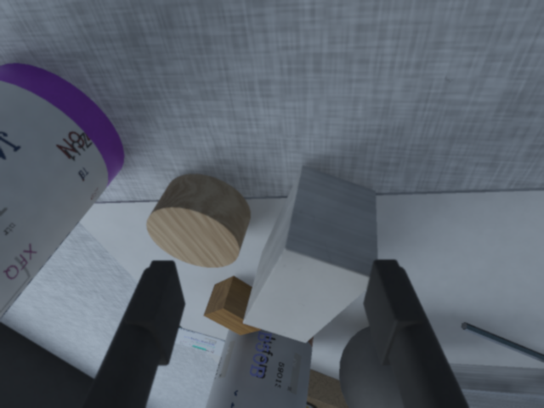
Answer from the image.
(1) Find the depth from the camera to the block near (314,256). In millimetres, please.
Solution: Approximately 107 millimetres.
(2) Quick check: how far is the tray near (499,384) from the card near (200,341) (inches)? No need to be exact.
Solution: Approximately 10 inches.
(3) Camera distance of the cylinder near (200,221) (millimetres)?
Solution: Approximately 142 millimetres.
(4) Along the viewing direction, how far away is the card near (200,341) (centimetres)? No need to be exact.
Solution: Approximately 33 centimetres.
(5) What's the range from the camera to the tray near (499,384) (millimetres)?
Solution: Approximately 230 millimetres.
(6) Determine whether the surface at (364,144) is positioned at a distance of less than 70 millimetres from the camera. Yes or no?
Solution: No.
